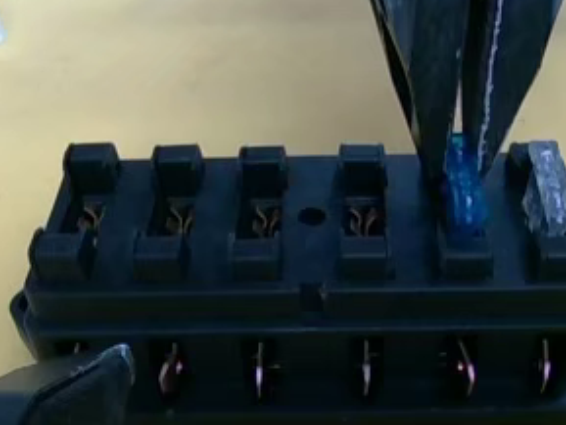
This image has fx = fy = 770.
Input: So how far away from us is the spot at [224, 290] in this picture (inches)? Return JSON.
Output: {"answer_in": 4.8}
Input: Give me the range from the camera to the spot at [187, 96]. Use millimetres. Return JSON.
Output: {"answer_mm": 206}
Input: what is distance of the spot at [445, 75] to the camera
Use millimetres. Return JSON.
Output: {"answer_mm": 119}
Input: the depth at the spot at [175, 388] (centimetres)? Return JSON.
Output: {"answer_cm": 12.9}
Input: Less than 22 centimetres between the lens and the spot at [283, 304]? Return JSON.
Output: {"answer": true}
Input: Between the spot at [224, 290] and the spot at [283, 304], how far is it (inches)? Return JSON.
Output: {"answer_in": 0.4}
